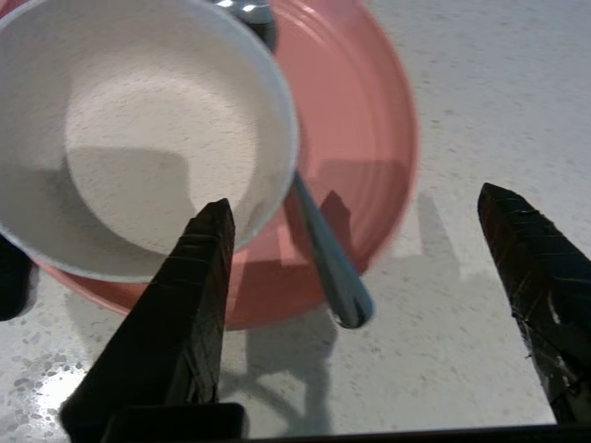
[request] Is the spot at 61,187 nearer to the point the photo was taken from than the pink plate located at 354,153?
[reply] Yes
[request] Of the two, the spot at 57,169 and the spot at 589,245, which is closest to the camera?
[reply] The spot at 57,169
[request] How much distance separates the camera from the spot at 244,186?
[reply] 8.1 inches
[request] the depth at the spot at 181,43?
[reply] 7.3 inches
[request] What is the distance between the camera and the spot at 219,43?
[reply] 7.1 inches
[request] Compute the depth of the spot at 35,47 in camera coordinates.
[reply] 6.6 inches
